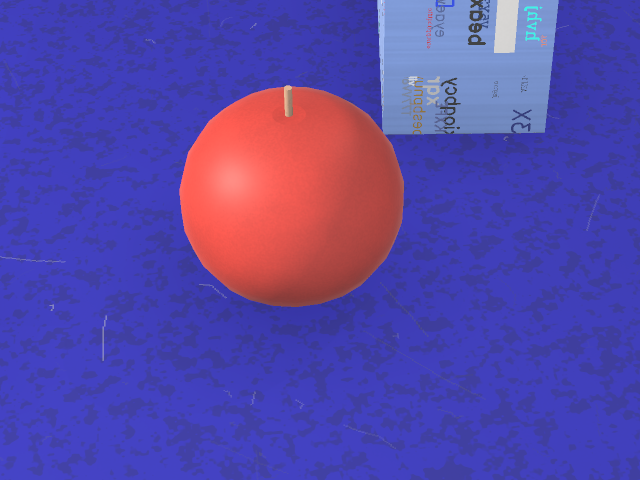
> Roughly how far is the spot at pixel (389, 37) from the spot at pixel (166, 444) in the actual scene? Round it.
17 cm.
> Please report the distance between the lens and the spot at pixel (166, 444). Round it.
45 cm.
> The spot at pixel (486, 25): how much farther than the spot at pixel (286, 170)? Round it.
8 cm.
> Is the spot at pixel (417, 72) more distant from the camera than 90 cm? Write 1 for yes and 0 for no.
0
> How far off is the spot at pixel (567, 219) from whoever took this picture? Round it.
53 cm.
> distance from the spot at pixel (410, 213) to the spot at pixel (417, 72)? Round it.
5 cm.
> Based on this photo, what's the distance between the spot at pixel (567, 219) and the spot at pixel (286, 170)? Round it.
12 cm.
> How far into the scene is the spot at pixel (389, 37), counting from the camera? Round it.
53 cm.
